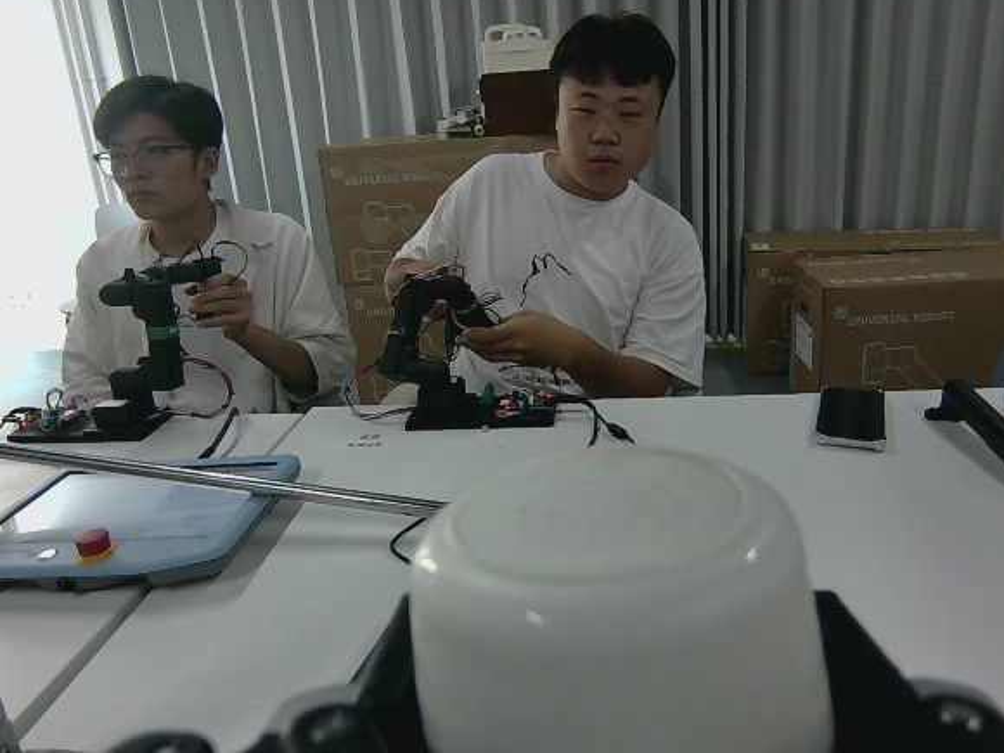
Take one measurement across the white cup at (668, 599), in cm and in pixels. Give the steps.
True size ~ 5.8 cm
Edges: (411, 599), (814, 599)
Apparent size = 814 - 411 = 403 px
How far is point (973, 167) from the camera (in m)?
3.09
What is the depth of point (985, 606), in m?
0.67
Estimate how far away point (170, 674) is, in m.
0.65
